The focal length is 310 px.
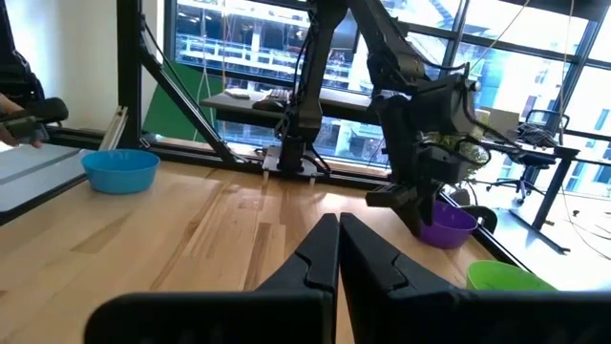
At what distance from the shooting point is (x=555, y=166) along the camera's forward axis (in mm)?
3079

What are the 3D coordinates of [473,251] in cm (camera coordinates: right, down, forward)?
(28.6, 13.9, 54.1)

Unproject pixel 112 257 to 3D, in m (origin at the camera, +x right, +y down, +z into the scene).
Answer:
(-0.242, 0.102, 0.369)

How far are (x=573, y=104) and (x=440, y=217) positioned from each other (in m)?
4.153

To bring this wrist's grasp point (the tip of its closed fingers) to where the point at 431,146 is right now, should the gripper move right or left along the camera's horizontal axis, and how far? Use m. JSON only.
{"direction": "right", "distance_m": 0.161}

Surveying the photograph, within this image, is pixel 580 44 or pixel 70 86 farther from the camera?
pixel 580 44

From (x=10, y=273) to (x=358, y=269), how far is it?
0.416 m

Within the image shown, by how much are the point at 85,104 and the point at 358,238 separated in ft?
12.431

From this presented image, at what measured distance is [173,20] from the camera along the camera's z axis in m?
3.211

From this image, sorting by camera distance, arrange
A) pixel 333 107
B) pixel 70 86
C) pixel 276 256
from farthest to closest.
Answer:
pixel 70 86 > pixel 333 107 > pixel 276 256

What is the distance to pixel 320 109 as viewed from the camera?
26.22 inches

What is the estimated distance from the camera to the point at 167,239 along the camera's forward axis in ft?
1.391

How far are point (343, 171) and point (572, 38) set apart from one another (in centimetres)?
402.6

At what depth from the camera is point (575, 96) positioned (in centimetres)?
350.4

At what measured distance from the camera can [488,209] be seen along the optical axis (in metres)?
0.646

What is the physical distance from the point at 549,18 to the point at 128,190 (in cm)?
431.7

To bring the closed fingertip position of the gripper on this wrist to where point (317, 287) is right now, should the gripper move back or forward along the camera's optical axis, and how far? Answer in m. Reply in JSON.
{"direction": "back", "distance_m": 0.051}

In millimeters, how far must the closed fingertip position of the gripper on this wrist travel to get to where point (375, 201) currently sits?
337

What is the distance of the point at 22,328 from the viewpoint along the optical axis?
10.46 inches

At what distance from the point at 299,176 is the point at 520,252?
2.530 metres

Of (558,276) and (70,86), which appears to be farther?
(70,86)

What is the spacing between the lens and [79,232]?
1.317ft

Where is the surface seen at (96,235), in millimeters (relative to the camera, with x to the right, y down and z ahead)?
(-284, 83, 403)

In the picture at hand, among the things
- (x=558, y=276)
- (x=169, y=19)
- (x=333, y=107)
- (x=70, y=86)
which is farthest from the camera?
(x=169, y=19)

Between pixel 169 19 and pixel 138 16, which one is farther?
pixel 169 19

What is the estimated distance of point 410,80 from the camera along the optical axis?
0.429m

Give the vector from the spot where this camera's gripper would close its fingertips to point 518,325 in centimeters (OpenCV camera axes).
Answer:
(1.3, -0.1, -7.4)
